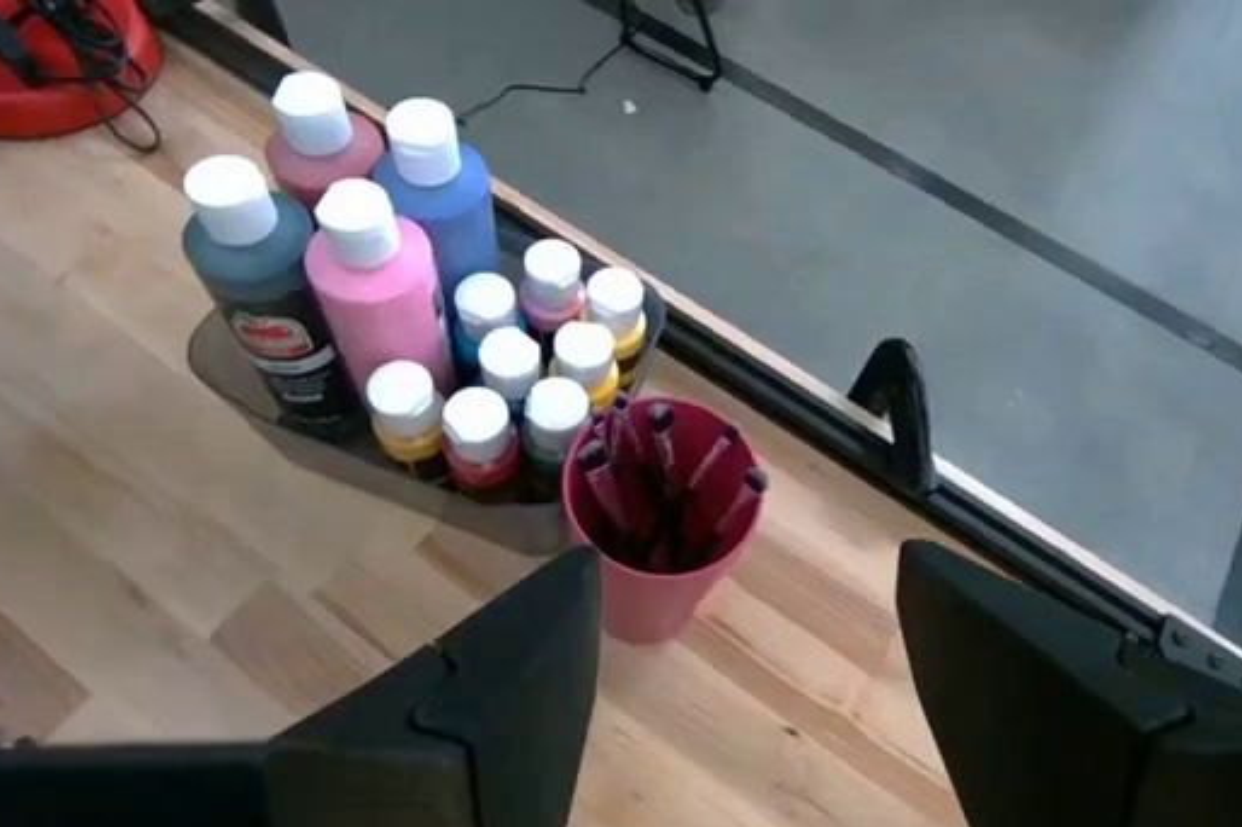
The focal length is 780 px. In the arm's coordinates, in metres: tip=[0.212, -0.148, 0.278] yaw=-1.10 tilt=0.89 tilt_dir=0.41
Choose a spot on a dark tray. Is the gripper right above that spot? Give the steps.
Dark tray: pixel (520, 523)
Spot straight below the gripper: (665, 790)
Gap right in the image ≈ -0.073 m
Gap up in the image ≈ 0.111 m
Image right, in the arm's axes = (cos(yaw), sin(yaw)) = (cos(-1.10), sin(-1.10)) = (0.454, -0.891)
Image up, in the arm's axes = (-sin(yaw), cos(yaw)) = (0.891, 0.454)
Move = gap right * image right + gap up * image up = -0.073 * (0.454, -0.891) + 0.111 * (0.891, 0.454) = (0.066, 0.115) m
Target = tip + move = (0.212, -0.148) + (0.066, 0.115) = (0.278, -0.033) m
Length of the move = sqrt(0.066^2 + 0.115^2) = 0.133 m
Lined up (within 0.02 m)? 0.133 >= 0.02, so no
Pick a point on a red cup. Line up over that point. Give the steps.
Red cup: pixel (651, 600)
Spot straight below the gripper: (665, 790)
Gap right in the image ≈ -0.011 m
Gap up in the image ≈ 0.062 m
Image right, in the arm's axes = (cos(yaw), sin(yaw)) = (cos(-1.10), sin(-1.10)) = (0.454, -0.891)
Image up, in the arm's axes = (-sin(yaw), cos(yaw)) = (0.891, 0.454)
Move = gap right * image right + gap up * image up = -0.011 * (0.454, -0.891) + 0.062 * (0.891, 0.454) = (0.050, 0.038) m
Target = tip + move = (0.212, -0.148) + (0.050, 0.038) = (0.262, -0.110) m
Length of the move = sqrt(0.050^2 + 0.038^2) = 0.063 m
Already lined up (within 0.02 m)? 0.063 >= 0.02, so no
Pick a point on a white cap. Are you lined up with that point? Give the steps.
White cap: pixel (230, 204)
Spot straight below the gripper: (665, 790)
Gap right in the image ≈ -0.177 m
Gap up in the image ≈ 0.183 m
Image right, in the arm's axes = (cos(yaw), sin(yaw)) = (cos(-1.10), sin(-1.10)) = (0.454, -0.891)
Image up, in the arm's axes = (-sin(yaw), cos(yaw)) = (0.891, 0.454)
Move = gap right * image right + gap up * image up = -0.177 * (0.454, -0.891) + 0.183 * (0.891, 0.454) = (0.083, 0.241) m
Target = tip + move = (0.212, -0.148) + (0.083, 0.241) = (0.295, 0.093) m
Length of the move = sqrt(0.083^2 + 0.241^2) = 0.255 m
Lined up (within 0.02 m)? 0.255 >= 0.02, so no
